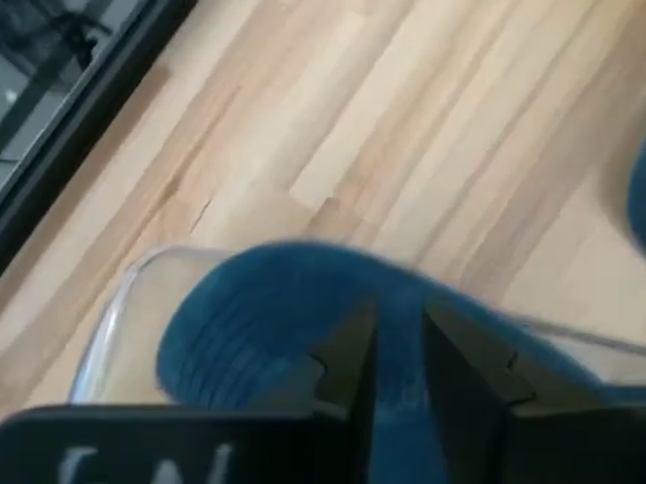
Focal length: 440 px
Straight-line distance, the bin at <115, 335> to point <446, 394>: 25.9 cm.
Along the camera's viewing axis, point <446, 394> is 8.2 cm out.
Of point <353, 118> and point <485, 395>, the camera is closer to point <485, 395>.
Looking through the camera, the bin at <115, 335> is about 28.7 cm away.
